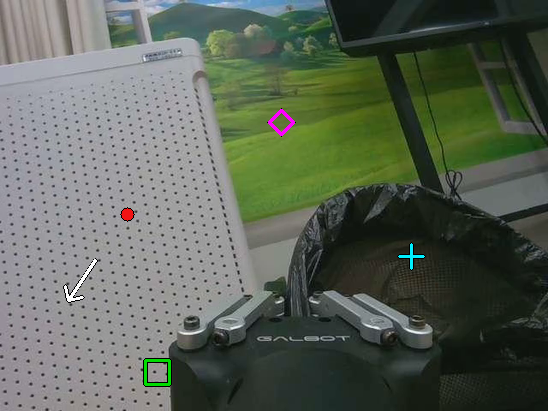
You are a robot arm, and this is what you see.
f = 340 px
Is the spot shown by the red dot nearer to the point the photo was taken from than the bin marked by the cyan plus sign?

no

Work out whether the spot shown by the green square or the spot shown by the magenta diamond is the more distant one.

spot shown by the magenta diamond

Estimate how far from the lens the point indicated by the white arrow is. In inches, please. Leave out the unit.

19.9

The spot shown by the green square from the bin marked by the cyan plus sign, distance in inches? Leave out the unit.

16.3

